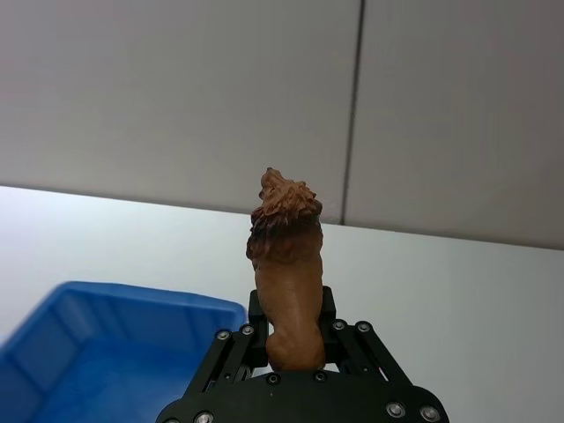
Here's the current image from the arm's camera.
(1) For this image, determine the depth of the brown doll near <286, 263>.
Solution: I'd estimate 15.1 cm.
(2) How far would I have to move to get from the table near <457, 282> to pixel <244, 261> in a straight line?
Solution: About 25.2 cm.
(3) What's the range from the camera to the table near <457, 282>?
Solution: It's roughly 39.6 cm from the lens.
(4) Work out how far pixel <398, 204> is from the camera's viewpoint.
Solution: It's 45.9 cm away.
